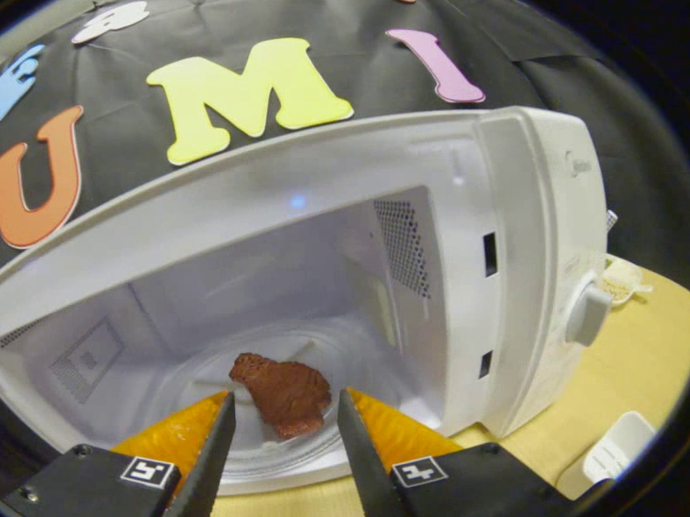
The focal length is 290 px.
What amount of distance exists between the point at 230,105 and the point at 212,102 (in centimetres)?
4.0

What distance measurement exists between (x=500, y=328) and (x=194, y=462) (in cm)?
18.4

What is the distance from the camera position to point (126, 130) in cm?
44.9

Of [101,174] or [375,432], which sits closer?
[375,432]

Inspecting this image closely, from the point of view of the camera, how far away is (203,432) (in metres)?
0.082

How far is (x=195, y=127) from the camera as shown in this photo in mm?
500

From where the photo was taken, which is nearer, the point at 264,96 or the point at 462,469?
the point at 462,469

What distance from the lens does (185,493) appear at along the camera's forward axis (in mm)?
42

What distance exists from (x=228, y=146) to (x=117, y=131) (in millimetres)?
268

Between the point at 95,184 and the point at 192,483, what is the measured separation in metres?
0.672

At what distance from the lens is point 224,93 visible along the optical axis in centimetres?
50.2

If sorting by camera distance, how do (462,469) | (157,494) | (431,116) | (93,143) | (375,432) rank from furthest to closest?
(93,143)
(431,116)
(375,432)
(462,469)
(157,494)

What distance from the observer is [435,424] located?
184 mm

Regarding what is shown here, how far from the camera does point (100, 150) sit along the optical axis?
0.428 metres

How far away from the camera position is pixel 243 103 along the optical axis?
520mm

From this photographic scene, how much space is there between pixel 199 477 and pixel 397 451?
6.6 cm

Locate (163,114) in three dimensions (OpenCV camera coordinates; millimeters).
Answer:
(-353, -385, 476)

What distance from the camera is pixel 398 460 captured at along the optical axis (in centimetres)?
7.2

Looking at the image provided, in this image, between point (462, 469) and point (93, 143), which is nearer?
point (462, 469)

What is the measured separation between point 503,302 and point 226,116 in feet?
2.001

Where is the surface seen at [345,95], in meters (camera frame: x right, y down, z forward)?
(0.031, -0.427, 0.579)

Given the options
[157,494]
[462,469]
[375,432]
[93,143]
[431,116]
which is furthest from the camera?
[93,143]

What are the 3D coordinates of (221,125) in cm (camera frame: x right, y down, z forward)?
(-23.2, -33.2, 52.0)
